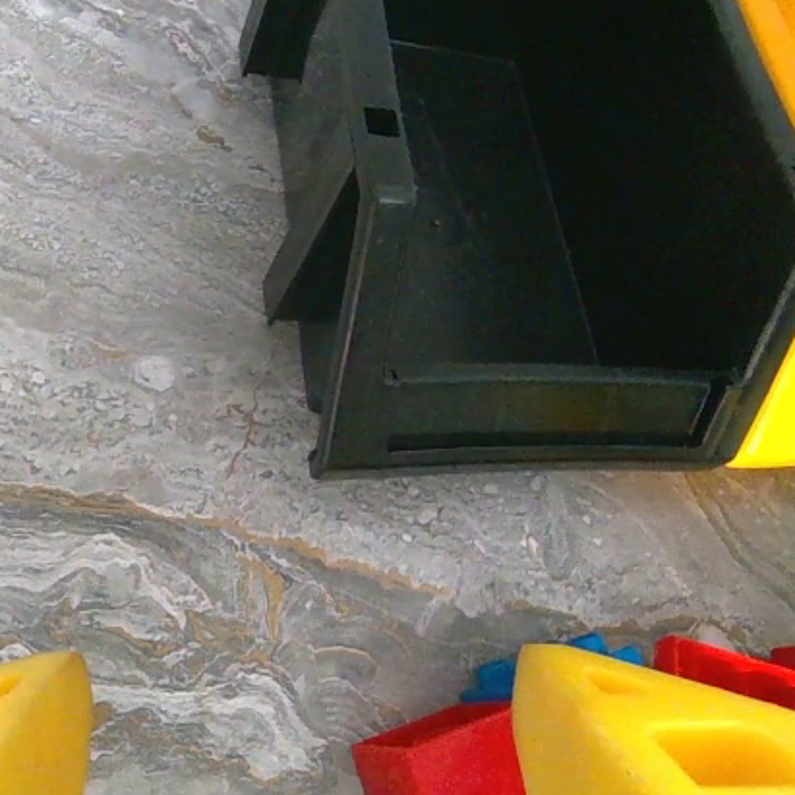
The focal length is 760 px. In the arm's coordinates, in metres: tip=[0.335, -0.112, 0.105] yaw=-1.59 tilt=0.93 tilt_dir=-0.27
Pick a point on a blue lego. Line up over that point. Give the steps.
Blue lego: at (496, 676)
Where the gripper would land: (176, 723)
Offset right in the image ≈ 0.078 m
Offset up in the image ≈ 0.011 m
Image right, in the arm's axes = (cos(yaw), sin(yaw)) = (cos(-1.59), sin(-1.59)) = (-0.019, -1.000)
Image up, in the arm's axes = (-sin(yaw), cos(yaw)) = (1.000, -0.019)
Move = offset right × image right + offset up × image up = 0.078 × (-0.019, -1.000) + 0.011 × (1.000, -0.019) = (0.010, -0.078) m
Goal = tip + move = (0.335, -0.112) + (0.010, -0.078) = (0.345, -0.190) m
Distance to move = √(0.010² + (-0.078)²) = 0.079 m
Lined up already (within 0.02 m)? 0.079 ≥ 0.02, so no
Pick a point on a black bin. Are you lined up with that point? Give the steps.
Black bin: at (559, 244)
Where the gripper would land: (176, 723)
Offset right in the image ≈ 0.120 m
Offset up in the image ≈ 0.152 m
Image right, in the arm's axes = (cos(yaw), sin(yaw)) = (cos(-1.59), sin(-1.59)) = (-0.019, -1.000)
Image up, in the arm's axes = (-sin(yaw), cos(yaw)) = (1.000, -0.019)
Move = offset right × image right + offset up × image up = 0.120 × (-0.019, -1.000) + 0.152 × (1.000, -0.019) = (0.150, -0.123) m
Goal = tip + move = (0.335, -0.112) + (0.150, -0.123) = (0.485, -0.235) m
Distance to move = √(0.150² + (-0.123)²) = 0.194 m
Lined up (within 0.02 m)? 0.194 ≥ 0.02, so no
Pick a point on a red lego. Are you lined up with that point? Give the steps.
Red lego: at (693, 660)
Where the gripper would land: (176, 723)
Offset right in the image ≈ 0.126 m
Offset up in the image ≈ 0.015 m
Image right, in the arm's axes = (cos(yaw), sin(yaw)) = (cos(-1.59), sin(-1.59)) = (-0.019, -1.000)
Image up, in the arm's axes = (-sin(yaw), cos(yaw)) = (1.000, -0.019)
Move = offset right × image right + offset up × image up = 0.126 × (-0.019, -1.000) + 0.015 × (1.000, -0.019) = (0.013, -0.126) m
Goal = tip + move = (0.335, -0.112) + (0.013, -0.126) = (0.348, -0.238) m
Distance to move = √(0.013² + (-0.126)²) = 0.127 m
Lined up (within 0.02 m)? 0.127 ≥ 0.02, so no
